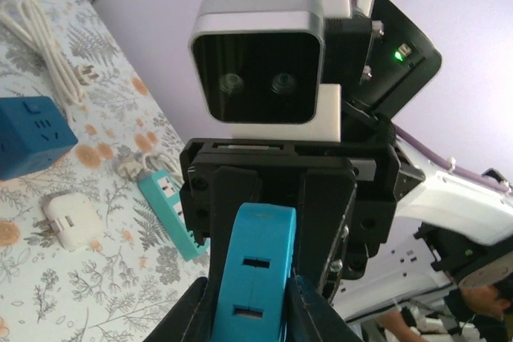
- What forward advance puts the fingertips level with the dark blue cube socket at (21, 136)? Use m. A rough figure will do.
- 0.20 metres
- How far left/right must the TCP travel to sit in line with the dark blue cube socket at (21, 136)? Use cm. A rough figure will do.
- left: 21 centimetres
